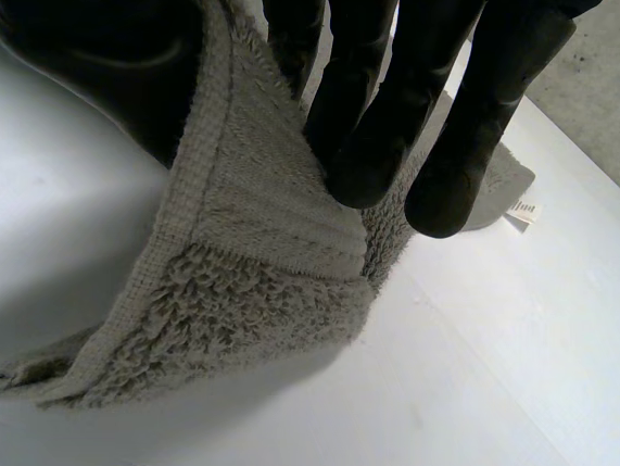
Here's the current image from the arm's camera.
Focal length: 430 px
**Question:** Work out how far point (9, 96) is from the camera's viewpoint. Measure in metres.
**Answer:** 0.148 metres

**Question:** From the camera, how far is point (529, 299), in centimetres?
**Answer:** 25.3 centimetres

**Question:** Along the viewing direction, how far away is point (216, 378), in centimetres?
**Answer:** 12.8 centimetres

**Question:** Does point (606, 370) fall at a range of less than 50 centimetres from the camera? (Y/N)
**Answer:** Y

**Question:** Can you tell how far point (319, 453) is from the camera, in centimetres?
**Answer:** 12.9 centimetres

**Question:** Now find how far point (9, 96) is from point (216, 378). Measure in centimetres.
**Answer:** 12.3 centimetres

